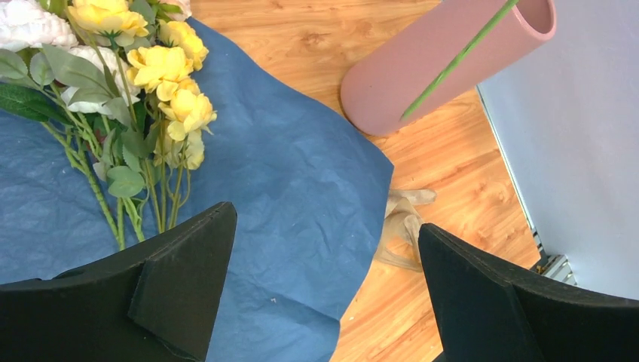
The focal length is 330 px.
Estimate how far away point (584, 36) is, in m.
0.589
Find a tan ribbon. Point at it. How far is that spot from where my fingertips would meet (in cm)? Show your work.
Where the fingertips would meet: pixel (323, 225), depth ≈ 14.9 cm
Tan ribbon: pixel (402, 219), depth ≈ 53.0 cm
Ahead = object depth − fingertip depth = 53.0 − 14.9 = 38.1 cm
Right of the fingertips ≈ 12.7 cm
Down from the fingertips ≈ 3.8 cm
Total distance = √(ahead² + right² + down²) = √(38.1² + 12.7² + 3.8²) = 40.3 cm
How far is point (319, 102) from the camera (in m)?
0.497
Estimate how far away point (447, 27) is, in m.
0.344
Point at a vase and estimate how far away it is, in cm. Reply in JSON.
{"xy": [384, 82], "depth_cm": 43.5}
